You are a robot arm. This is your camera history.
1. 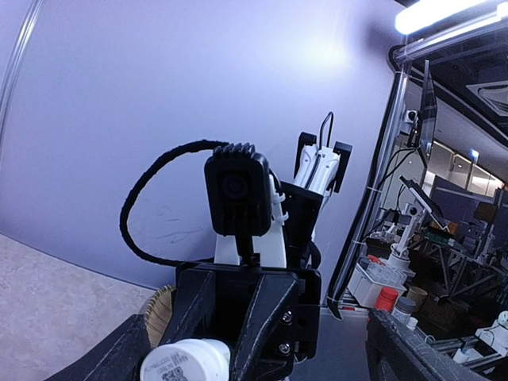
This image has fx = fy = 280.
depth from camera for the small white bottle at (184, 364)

3.1 inches, roughly.

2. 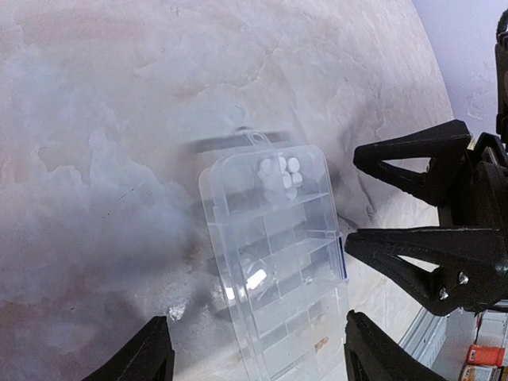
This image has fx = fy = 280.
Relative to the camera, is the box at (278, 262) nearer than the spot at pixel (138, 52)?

No

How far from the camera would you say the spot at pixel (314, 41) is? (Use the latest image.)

Close to 7.3 inches.

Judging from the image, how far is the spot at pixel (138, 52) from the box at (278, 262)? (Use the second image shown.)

The distance is about 4.9 inches.

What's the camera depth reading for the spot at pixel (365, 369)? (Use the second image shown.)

It's about 2.9 inches away.

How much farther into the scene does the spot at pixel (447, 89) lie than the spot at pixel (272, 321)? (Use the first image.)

121.3 inches farther.

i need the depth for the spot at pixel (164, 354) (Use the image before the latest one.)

3.1 inches from the camera.

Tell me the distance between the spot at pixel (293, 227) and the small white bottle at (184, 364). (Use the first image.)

~7.4 inches

